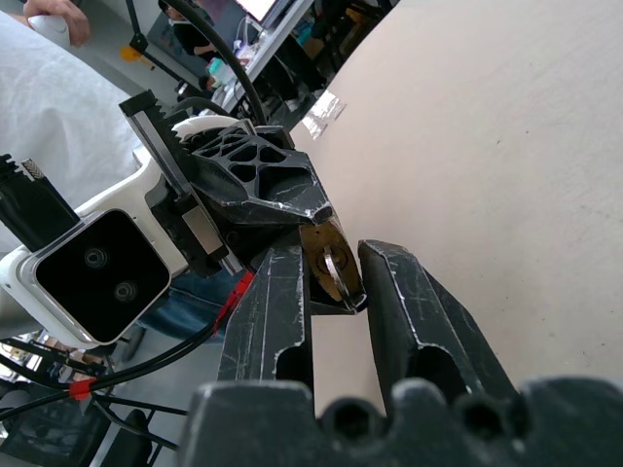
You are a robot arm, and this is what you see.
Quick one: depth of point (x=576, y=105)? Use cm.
21.1 centimetres.
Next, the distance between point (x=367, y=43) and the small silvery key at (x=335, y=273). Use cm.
55.9 centimetres.
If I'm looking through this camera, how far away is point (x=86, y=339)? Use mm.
132 millimetres.
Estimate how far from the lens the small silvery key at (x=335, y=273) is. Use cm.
9.5 centimetres.
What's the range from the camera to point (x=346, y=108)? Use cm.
49.4 centimetres.
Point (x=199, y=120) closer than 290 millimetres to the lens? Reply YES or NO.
YES.
